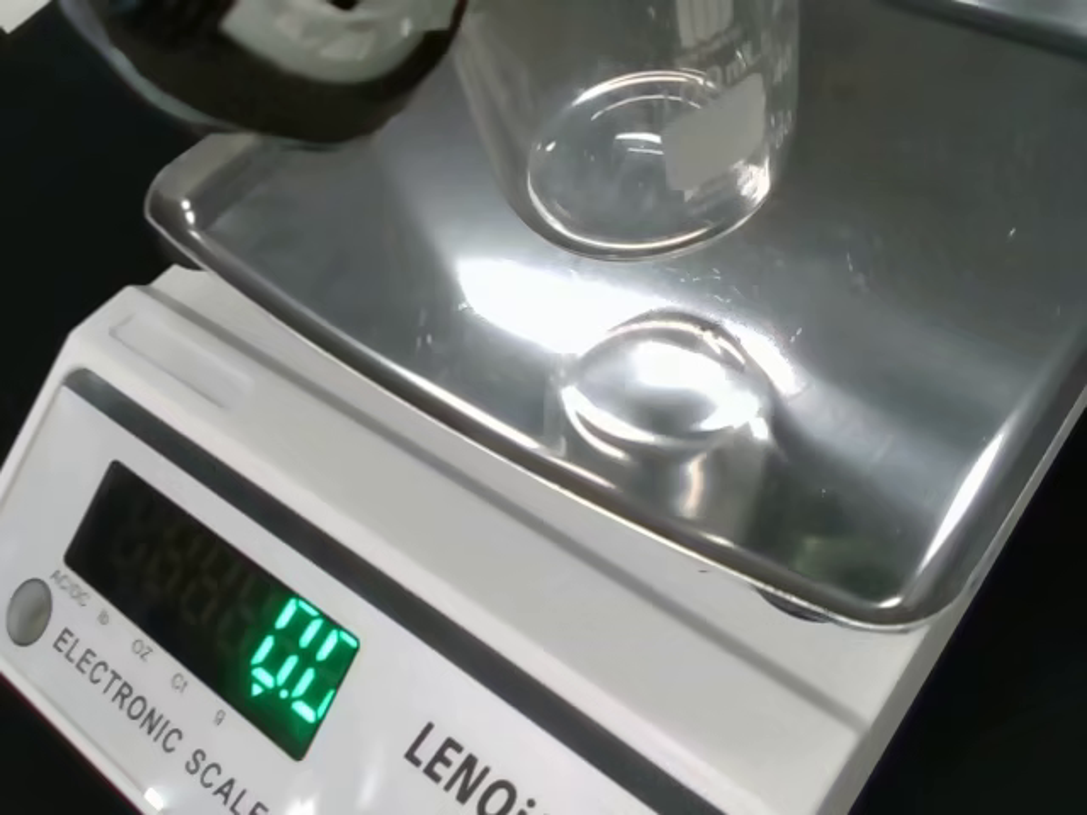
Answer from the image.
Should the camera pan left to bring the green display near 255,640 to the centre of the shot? yes
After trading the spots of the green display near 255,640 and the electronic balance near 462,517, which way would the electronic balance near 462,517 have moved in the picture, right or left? left
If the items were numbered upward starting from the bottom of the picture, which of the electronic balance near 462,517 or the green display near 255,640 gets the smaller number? the green display
